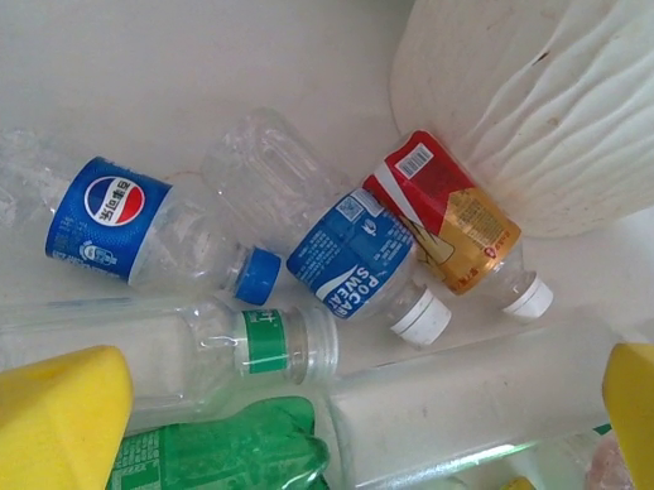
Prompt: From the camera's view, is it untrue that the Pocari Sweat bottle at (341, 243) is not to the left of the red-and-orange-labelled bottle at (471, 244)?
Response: Yes.

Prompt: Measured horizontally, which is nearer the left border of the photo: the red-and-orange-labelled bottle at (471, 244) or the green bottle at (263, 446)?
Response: The green bottle.

